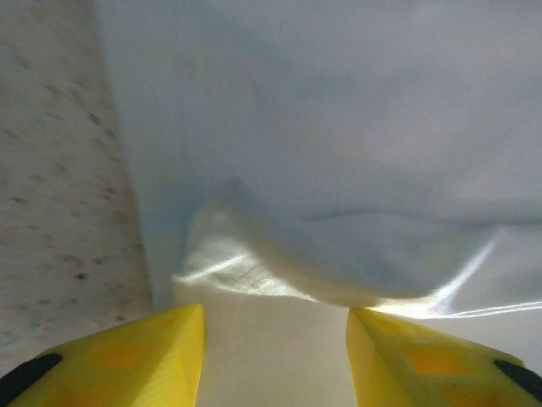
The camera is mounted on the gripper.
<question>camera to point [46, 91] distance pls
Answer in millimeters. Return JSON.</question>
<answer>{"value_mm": 84}</answer>
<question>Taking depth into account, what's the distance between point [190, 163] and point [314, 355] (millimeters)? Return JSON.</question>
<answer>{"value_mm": 84}</answer>
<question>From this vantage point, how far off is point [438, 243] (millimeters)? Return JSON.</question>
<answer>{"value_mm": 125}</answer>
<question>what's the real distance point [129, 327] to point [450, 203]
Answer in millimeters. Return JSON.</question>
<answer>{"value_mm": 115}</answer>
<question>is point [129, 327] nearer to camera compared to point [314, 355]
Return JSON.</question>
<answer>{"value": true}</answer>
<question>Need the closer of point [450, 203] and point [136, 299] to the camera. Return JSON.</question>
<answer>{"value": "point [136, 299]"}</answer>
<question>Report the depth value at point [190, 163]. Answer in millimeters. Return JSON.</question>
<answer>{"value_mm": 97}</answer>
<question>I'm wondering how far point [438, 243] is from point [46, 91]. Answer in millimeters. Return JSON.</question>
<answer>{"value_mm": 136}</answer>
